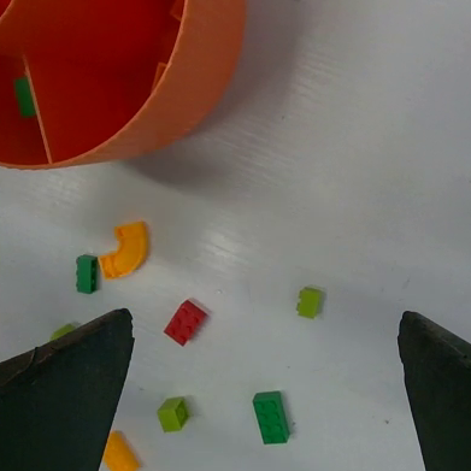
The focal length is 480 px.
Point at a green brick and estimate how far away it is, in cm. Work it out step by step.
Pixel: (266, 402)
Endpoints: (265, 392), (276, 442)
Size in pixels = sqrt((276 - 265)**2 + (442 - 392)**2) = 51 px
Physical size ~ 3.3 cm
Depth = focal length * physical size / size in pixels = 480 * 3.3 / 51 = 31.1 cm
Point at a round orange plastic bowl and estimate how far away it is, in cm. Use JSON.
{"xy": [128, 60], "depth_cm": 22.4}
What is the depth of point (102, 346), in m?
0.126
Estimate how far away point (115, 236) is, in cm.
29.6
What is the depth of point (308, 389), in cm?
29.5
